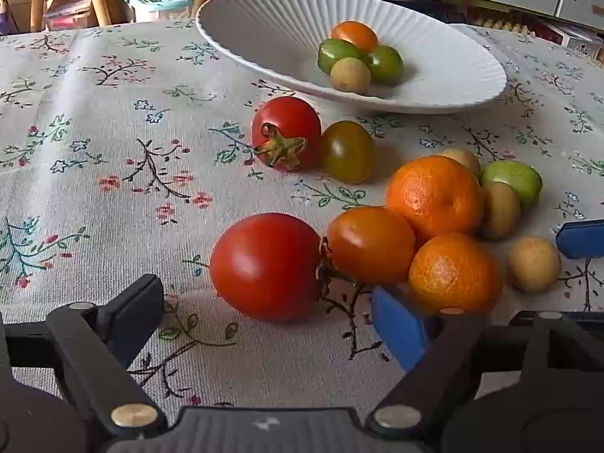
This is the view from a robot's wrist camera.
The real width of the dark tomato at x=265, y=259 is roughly 35 millimeters.
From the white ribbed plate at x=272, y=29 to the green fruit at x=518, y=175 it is 199 millimeters.
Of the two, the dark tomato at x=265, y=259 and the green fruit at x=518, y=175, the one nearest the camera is the dark tomato.
